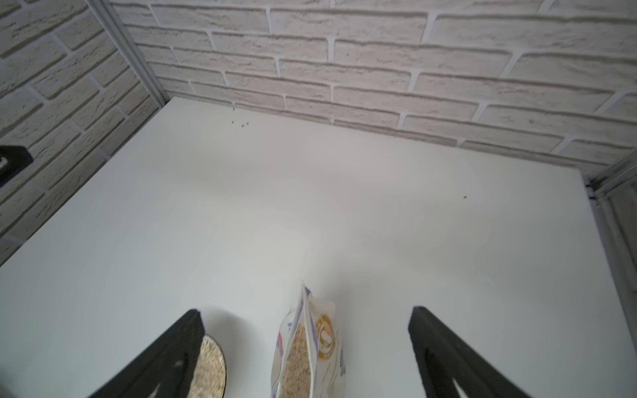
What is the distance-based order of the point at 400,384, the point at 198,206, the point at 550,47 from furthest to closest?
the point at 198,206 → the point at 550,47 → the point at 400,384

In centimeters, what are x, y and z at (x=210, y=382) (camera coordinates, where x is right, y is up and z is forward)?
(-13.6, -24.4, 31.1)

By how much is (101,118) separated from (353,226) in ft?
2.495

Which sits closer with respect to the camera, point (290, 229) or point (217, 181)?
point (290, 229)

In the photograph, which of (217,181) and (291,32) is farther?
(217,181)

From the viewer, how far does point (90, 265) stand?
473mm

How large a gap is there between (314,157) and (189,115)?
1.484 feet

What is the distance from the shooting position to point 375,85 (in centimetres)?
48.8

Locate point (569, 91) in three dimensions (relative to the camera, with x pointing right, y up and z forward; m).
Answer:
(0.453, 0.168, 0.386)

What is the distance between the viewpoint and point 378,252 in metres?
0.426

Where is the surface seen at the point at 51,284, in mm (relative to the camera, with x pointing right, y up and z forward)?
(-528, -172, 458)

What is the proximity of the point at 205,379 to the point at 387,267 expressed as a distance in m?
0.327

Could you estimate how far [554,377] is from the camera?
30.9 cm

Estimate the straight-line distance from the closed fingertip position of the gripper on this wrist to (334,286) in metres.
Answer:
0.326

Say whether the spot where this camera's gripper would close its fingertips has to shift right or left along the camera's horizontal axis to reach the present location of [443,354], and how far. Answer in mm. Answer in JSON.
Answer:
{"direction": "right", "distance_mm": 44}

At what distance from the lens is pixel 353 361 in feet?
1.119

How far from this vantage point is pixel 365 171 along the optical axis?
1.745 feet

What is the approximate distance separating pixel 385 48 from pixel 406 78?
0.073 m

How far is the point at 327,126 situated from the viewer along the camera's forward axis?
630 millimetres

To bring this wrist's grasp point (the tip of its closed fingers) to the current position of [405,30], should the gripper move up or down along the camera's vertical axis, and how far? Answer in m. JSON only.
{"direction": "up", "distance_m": 0.325}

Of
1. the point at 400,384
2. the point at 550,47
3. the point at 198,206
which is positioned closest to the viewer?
the point at 400,384

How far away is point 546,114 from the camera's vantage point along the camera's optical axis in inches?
16.65

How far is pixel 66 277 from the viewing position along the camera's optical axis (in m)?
0.465

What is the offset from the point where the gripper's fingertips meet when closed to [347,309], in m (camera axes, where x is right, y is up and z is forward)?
(0.066, -0.131, 0.283)

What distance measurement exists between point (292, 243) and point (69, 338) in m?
0.425

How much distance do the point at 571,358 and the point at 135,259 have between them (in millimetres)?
759

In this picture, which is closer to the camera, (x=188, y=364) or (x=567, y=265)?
(x=188, y=364)
